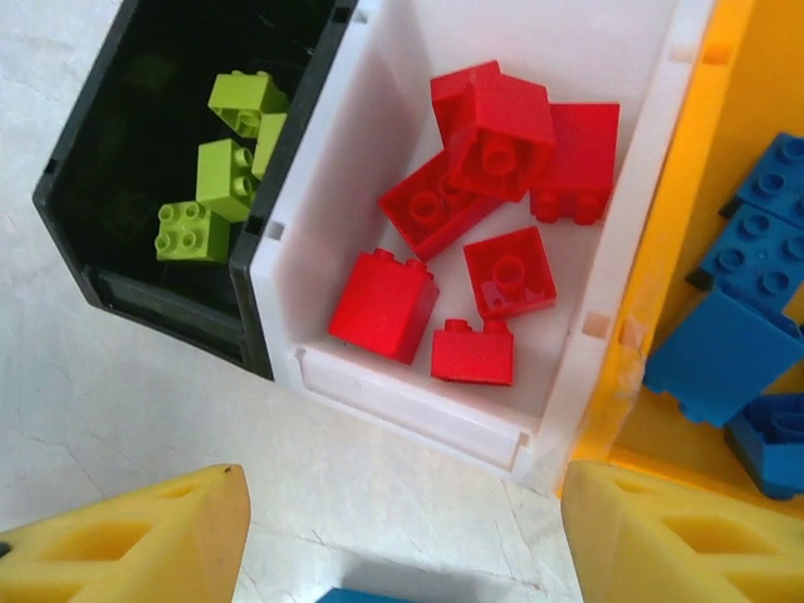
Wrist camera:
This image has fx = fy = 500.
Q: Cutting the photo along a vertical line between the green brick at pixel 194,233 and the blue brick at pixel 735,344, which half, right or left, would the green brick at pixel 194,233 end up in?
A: left
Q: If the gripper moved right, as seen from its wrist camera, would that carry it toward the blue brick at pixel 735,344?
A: yes
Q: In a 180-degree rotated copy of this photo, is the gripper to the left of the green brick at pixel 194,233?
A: yes
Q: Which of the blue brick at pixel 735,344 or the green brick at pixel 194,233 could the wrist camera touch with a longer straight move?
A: the green brick
